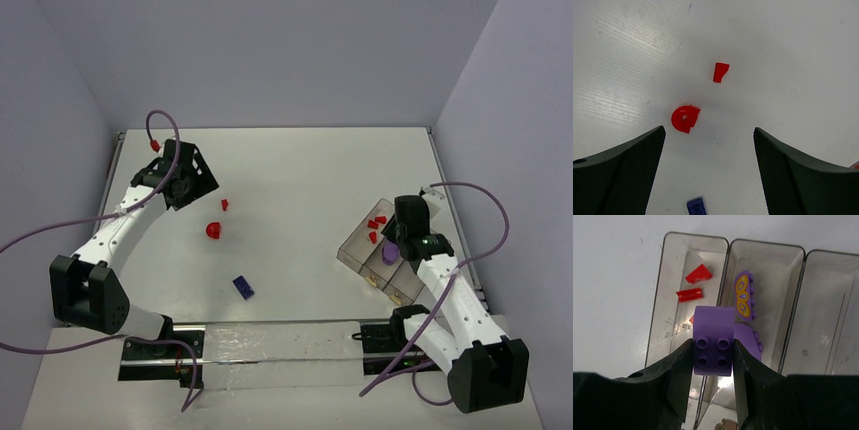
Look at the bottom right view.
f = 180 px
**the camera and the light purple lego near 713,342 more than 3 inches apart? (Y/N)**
Y

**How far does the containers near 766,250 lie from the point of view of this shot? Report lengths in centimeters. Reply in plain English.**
The estimated depth of the containers near 766,250 from the camera is 21.3 centimeters.

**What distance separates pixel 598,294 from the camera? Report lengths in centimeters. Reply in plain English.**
The range from the camera to pixel 598,294 is 29.8 centimeters.

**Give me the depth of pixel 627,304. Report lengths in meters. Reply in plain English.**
Measured from the camera, pixel 627,304 is 0.288 meters away.

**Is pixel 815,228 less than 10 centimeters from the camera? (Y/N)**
N

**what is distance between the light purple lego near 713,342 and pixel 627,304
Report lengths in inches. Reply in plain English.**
Between the light purple lego near 713,342 and pixel 627,304, the distance is 8.5 inches.

